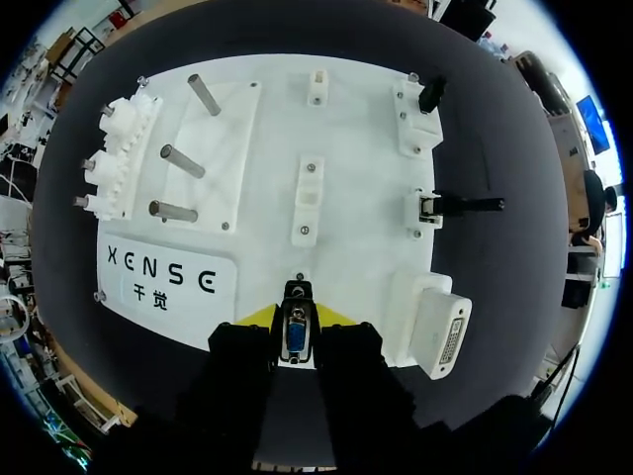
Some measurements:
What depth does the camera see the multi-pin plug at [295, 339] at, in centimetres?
9.5 centimetres
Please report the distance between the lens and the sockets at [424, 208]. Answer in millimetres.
113 millimetres
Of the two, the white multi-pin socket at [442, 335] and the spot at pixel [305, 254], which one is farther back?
the spot at pixel [305, 254]
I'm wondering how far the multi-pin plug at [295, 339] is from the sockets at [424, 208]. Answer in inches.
4.2 inches
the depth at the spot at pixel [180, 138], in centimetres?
12.9 centimetres
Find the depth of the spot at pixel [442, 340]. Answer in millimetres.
74 millimetres
